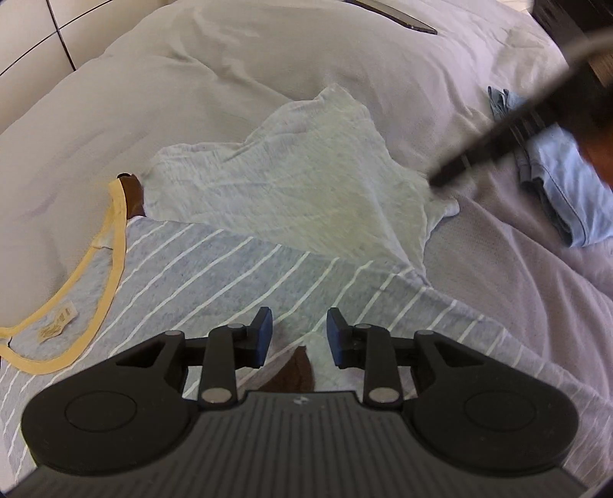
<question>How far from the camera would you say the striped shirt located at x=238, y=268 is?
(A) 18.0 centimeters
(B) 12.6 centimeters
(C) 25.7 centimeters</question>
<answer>(A)</answer>
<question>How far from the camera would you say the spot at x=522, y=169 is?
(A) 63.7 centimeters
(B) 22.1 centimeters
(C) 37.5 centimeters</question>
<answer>(B)</answer>
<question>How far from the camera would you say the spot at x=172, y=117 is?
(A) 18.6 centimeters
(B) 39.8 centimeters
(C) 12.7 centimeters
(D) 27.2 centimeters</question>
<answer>(D)</answer>
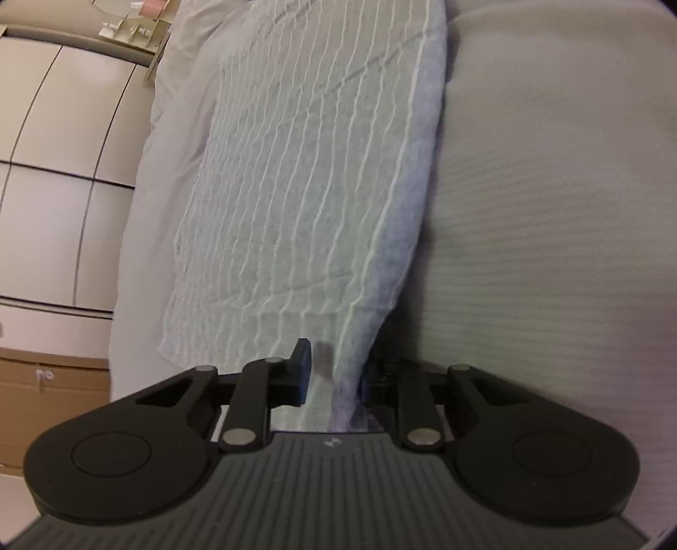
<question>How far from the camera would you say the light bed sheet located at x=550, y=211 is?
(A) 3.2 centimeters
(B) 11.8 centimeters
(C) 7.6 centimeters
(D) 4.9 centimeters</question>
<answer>(C)</answer>
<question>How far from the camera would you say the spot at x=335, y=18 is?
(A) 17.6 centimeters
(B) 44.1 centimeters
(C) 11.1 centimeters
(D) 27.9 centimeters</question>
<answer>(A)</answer>
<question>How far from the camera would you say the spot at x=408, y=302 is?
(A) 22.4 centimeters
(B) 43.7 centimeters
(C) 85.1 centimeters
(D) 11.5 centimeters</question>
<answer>(D)</answer>
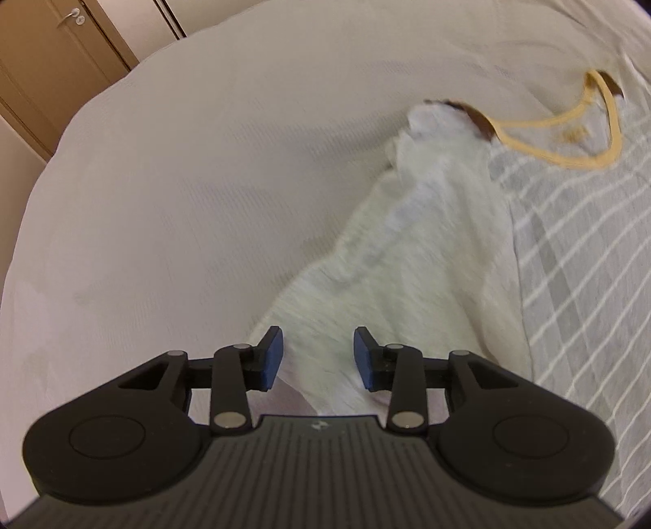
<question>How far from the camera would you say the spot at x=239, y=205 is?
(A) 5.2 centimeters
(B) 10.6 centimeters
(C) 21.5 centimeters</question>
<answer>(C)</answer>
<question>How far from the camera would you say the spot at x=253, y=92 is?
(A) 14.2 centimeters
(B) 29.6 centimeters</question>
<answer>(B)</answer>
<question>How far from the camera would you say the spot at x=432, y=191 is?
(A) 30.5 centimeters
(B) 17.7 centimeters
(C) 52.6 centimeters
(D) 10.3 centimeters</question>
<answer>(B)</answer>
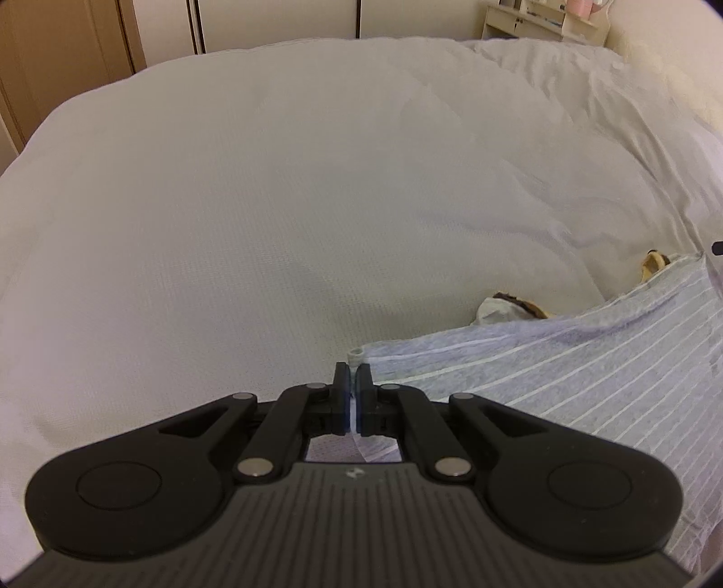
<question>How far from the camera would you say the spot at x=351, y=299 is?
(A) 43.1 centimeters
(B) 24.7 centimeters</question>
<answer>(B)</answer>
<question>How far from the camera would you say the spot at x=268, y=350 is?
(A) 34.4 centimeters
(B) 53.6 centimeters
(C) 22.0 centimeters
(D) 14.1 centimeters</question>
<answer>(C)</answer>
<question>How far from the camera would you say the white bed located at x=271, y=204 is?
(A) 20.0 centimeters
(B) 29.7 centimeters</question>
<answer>(B)</answer>
